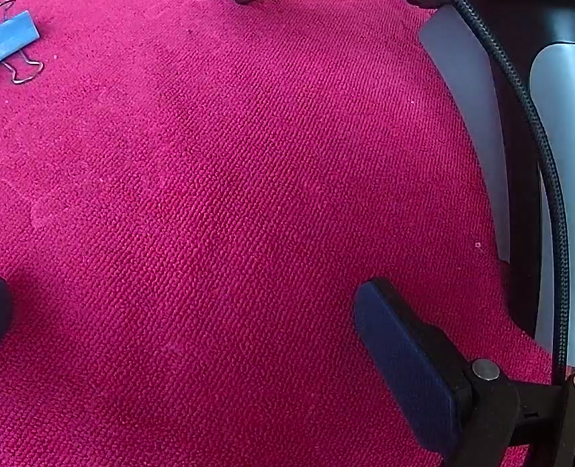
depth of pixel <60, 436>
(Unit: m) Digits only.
0.087
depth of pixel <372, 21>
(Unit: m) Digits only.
0.197
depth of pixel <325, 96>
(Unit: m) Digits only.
0.161
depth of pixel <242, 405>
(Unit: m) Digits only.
0.104
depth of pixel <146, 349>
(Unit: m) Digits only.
0.104
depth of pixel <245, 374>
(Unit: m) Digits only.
0.108
